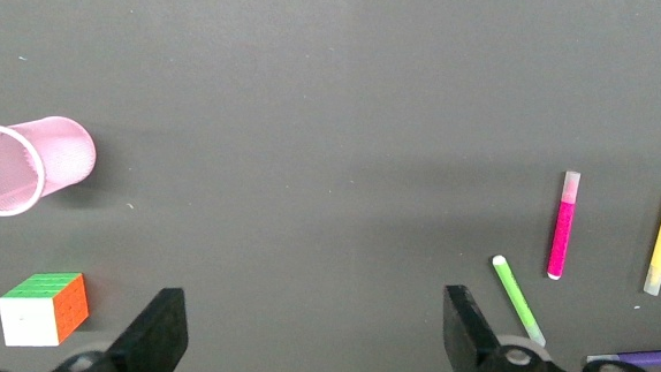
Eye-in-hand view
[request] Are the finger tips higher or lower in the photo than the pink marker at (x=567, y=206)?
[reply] lower
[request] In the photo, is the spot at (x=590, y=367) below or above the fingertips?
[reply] below
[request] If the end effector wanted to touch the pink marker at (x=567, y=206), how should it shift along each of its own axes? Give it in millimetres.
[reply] right 269, then down 37, then forward 352
